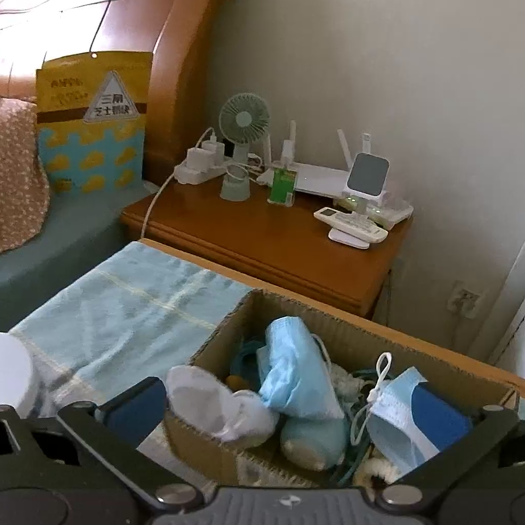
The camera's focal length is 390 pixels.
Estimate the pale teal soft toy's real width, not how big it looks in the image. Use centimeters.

About 5 cm

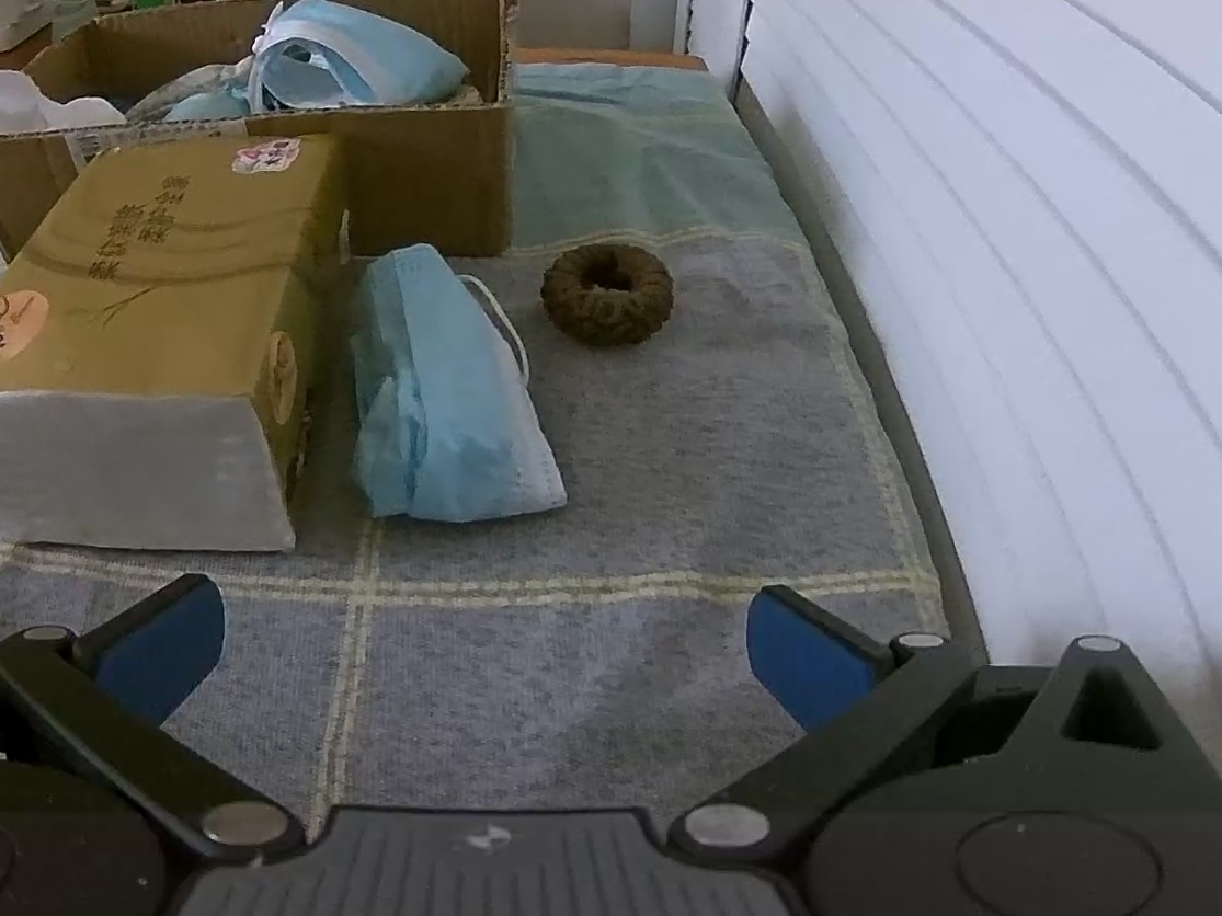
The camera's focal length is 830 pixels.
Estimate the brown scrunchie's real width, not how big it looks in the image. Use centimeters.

About 4 cm

